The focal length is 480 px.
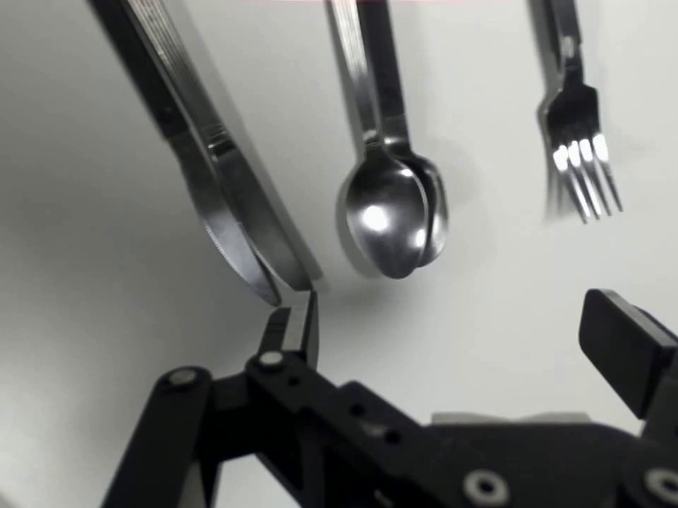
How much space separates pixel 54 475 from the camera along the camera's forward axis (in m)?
0.34

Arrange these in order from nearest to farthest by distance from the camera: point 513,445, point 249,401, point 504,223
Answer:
point 513,445
point 249,401
point 504,223

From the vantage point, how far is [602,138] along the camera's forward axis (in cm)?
24.1

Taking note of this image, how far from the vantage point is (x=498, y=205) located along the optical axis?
0.26 metres

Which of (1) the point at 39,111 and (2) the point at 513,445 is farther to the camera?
(1) the point at 39,111

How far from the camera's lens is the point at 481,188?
0.847ft

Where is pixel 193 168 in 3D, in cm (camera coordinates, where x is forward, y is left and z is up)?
(24.4, 7.3, 4.3)

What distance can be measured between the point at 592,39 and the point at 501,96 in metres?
0.05

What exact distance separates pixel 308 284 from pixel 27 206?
0.494ft

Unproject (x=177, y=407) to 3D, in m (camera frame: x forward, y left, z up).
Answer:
(0.099, 0.033, -0.031)

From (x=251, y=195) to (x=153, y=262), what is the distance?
6.9 centimetres

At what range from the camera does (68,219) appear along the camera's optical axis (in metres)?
0.26

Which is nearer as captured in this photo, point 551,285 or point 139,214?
point 139,214

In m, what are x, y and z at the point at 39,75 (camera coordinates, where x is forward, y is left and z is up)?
(0.226, 0.137, 0.082)

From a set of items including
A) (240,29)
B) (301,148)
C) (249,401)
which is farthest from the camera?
(301,148)

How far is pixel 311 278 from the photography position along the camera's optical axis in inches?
10.99

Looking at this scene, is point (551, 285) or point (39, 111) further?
point (551, 285)

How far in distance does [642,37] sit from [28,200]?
0.31 metres

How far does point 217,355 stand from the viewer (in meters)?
0.30

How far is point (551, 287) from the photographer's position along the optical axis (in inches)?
11.36

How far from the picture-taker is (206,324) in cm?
29.1

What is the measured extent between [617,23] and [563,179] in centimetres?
7.5

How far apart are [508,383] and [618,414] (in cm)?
9.1
